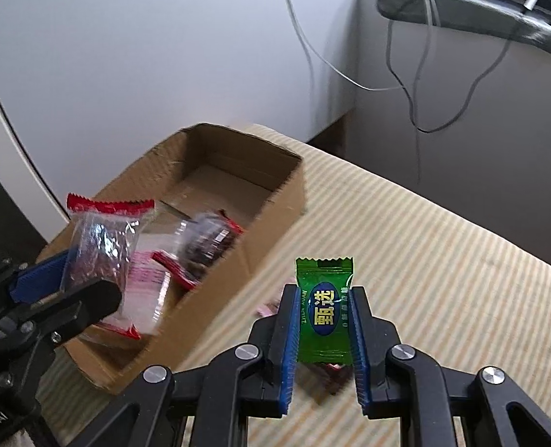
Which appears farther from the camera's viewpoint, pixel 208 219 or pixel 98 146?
pixel 98 146

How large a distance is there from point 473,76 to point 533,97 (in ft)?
0.393

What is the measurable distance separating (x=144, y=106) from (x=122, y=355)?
0.266m

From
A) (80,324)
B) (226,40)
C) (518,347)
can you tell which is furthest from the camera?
(226,40)

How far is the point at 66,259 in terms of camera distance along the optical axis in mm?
125

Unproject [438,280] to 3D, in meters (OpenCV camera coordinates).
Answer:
(0.139, 0.051, 0.229)

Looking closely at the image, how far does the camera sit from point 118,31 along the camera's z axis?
23.8cm

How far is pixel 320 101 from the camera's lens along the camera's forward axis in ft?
1.846

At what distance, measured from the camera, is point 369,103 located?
24.11 inches

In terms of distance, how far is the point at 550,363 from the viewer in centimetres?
15.2

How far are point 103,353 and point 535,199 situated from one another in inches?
28.51

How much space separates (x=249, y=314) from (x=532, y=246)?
0.645m

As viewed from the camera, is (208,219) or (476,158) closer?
(208,219)

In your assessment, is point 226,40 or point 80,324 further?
point 226,40

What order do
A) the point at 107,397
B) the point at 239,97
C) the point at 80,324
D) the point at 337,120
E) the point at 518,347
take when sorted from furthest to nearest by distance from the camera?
the point at 337,120, the point at 239,97, the point at 107,397, the point at 518,347, the point at 80,324

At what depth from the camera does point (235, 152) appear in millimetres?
326

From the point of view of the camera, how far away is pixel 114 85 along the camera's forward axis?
0.271 metres

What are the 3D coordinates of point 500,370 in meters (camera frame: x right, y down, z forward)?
(0.058, 0.040, 0.056)

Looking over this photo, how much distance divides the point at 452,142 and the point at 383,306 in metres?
0.466

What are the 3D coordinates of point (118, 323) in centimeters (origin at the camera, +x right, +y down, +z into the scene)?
(-12.2, 7.5, 19.8)

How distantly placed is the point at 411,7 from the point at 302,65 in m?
0.231

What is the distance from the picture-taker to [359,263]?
0.254m

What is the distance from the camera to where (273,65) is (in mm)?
428
